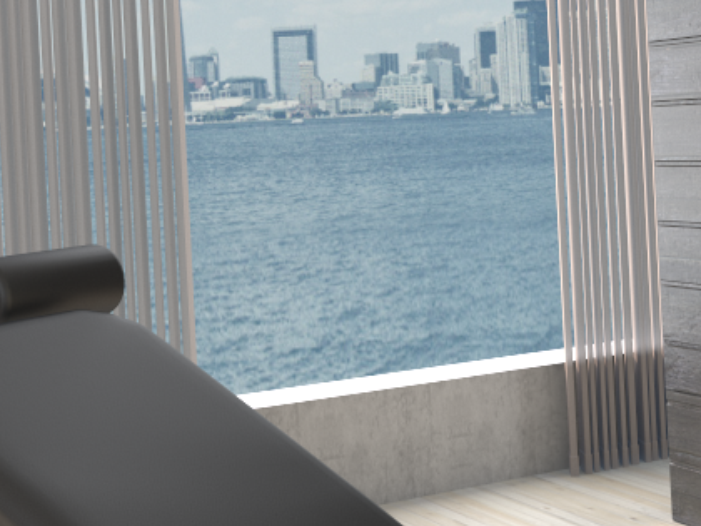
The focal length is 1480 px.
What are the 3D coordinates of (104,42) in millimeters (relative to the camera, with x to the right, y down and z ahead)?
(-500, -450, 3037)

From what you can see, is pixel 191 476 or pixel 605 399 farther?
pixel 605 399

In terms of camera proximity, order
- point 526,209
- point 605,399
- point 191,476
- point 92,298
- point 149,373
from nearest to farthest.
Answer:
point 191,476 < point 149,373 < point 92,298 < point 605,399 < point 526,209

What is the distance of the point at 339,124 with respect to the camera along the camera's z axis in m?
32.3

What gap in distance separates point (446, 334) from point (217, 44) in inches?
318

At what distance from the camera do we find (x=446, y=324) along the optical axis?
32560mm

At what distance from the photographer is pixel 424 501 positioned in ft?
11.4

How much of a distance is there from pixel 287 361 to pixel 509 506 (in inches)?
1168

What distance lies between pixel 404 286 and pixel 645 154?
28886 millimetres

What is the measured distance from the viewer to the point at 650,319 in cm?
366

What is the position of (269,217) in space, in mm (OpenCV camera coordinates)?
(-1753, -1000, 32657)

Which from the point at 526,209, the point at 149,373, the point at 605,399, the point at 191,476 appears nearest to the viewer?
the point at 191,476

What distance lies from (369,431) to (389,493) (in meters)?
0.15

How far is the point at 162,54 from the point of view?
3.11m

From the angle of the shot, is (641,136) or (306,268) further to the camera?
(306,268)

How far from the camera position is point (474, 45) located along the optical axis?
3192 cm

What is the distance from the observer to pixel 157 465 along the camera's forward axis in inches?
54.8

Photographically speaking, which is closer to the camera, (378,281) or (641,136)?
(641,136)

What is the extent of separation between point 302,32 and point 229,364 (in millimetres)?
7433

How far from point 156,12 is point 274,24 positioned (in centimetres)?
2955

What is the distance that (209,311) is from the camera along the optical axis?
33.0m

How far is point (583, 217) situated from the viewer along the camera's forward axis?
3.56m

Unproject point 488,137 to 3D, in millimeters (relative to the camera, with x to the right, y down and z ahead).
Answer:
(3000, -2723, 32089)
